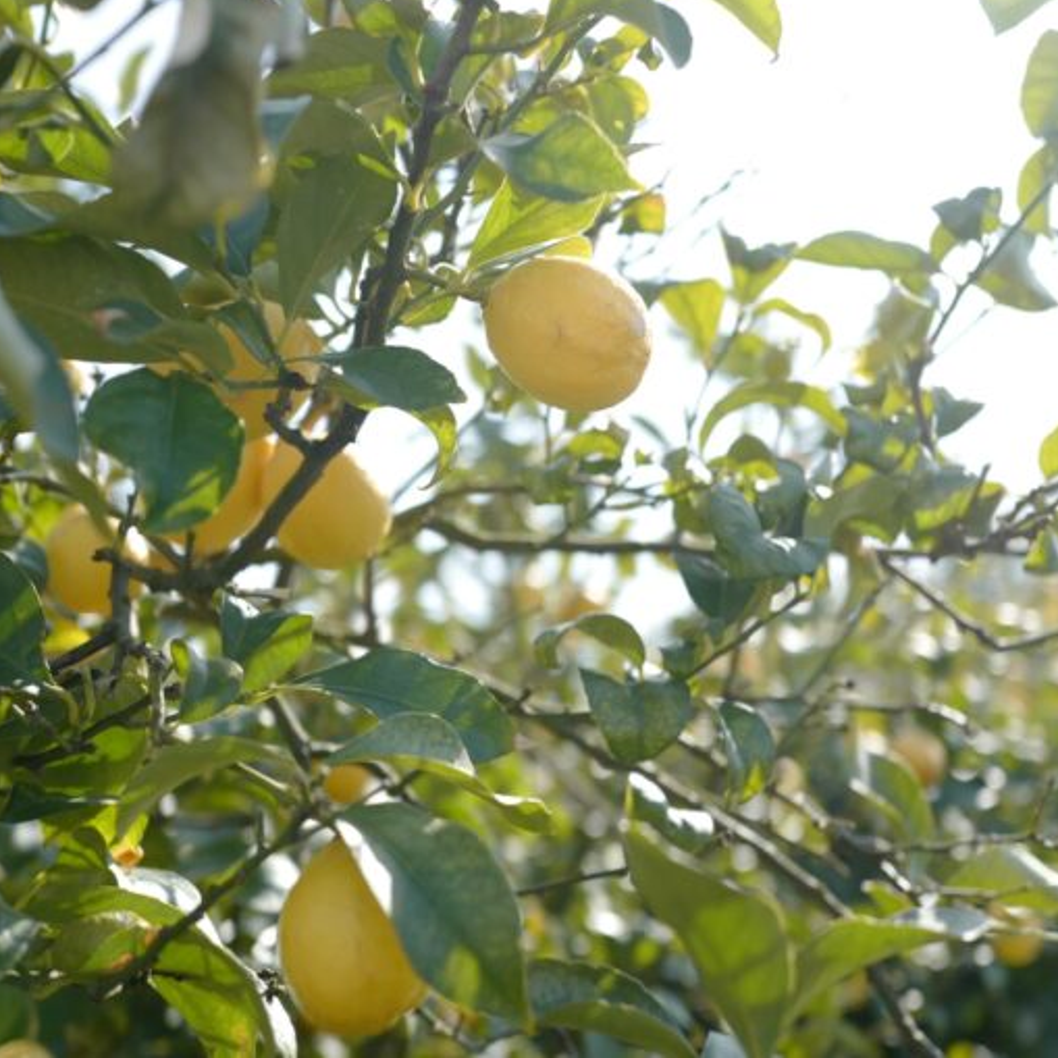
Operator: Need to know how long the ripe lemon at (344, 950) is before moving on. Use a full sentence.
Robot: Based on the photo, the length of the ripe lemon at (344, 950) is estimated at 77 mm.
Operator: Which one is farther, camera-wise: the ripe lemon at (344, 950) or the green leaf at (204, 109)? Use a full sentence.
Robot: Measured from the camera, the farther of the ripe lemon at (344, 950) and the green leaf at (204, 109) is the ripe lemon.
